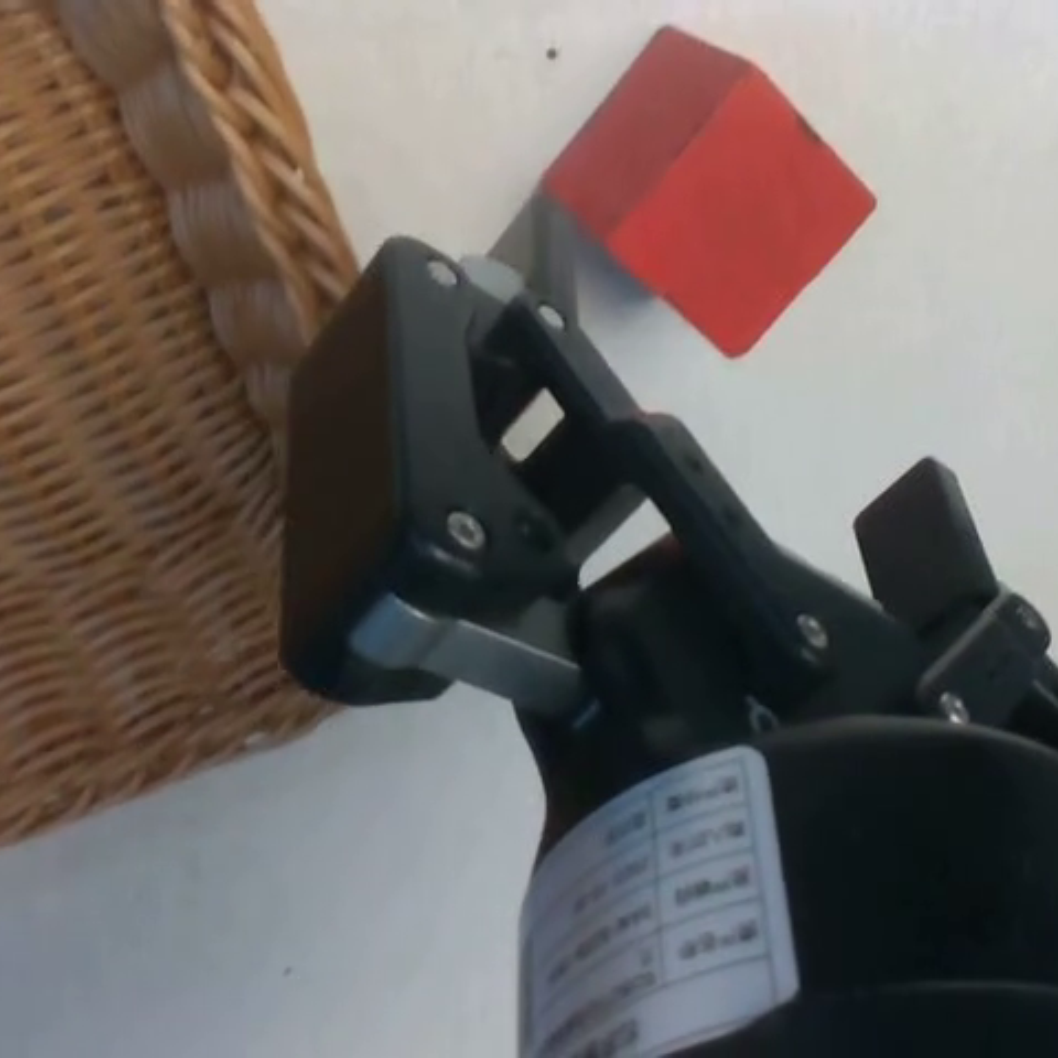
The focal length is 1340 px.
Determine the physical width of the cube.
6.6 centimeters
